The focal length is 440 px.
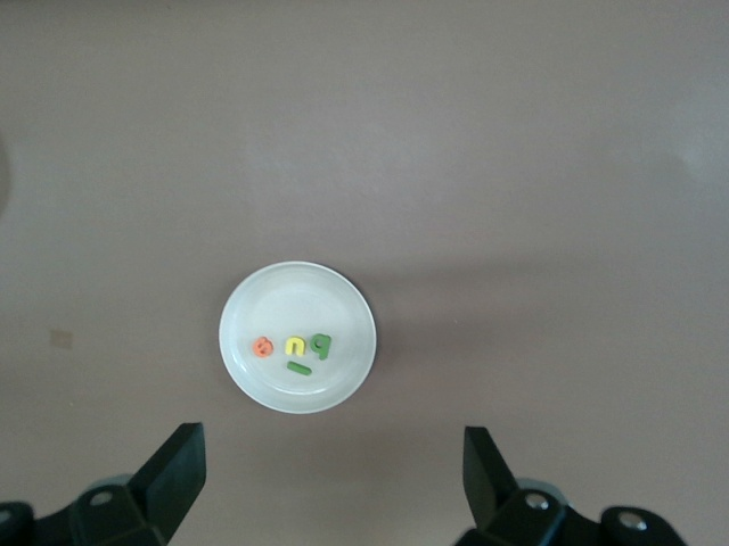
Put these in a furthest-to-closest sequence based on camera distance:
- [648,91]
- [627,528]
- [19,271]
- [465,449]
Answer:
1. [19,271]
2. [648,91]
3. [465,449]
4. [627,528]

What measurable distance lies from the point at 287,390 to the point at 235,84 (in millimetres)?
395

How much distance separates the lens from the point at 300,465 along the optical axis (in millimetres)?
607

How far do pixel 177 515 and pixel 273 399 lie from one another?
0.464 m

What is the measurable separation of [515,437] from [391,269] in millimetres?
287

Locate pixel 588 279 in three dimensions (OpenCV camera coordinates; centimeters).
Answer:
(28.6, 0.6, 56.7)

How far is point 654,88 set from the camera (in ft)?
1.752

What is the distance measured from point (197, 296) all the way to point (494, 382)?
1.343 ft

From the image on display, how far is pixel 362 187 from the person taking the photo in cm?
55.5

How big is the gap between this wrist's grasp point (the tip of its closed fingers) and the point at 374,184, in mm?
427

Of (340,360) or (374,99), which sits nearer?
(374,99)

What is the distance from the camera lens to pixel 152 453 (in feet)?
1.993

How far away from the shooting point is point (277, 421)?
0.599 m

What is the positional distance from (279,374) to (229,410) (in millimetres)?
89

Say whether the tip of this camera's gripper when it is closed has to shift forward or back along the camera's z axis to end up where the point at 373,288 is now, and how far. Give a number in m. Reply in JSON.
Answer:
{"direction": "forward", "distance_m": 0.409}

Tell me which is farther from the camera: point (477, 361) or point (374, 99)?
point (477, 361)

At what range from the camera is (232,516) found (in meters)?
0.619

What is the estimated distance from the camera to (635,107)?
0.537 metres

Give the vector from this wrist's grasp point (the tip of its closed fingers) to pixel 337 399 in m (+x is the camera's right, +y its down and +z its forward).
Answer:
(-0.028, 0.103, 0.407)

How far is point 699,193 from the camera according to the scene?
0.551 m

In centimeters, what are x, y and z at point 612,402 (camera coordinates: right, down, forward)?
(33.0, 17.2, 58.8)

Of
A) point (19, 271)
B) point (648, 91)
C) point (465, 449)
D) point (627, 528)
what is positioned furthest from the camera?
point (19, 271)

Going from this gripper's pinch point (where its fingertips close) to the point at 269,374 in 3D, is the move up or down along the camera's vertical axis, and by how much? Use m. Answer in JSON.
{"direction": "down", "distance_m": 0.073}

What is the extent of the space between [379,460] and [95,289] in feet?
1.459

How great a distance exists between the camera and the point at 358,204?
55.8 centimetres

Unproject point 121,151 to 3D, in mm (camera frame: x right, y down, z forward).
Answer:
(-310, -155, 552)

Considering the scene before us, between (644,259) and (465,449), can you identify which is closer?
(465,449)
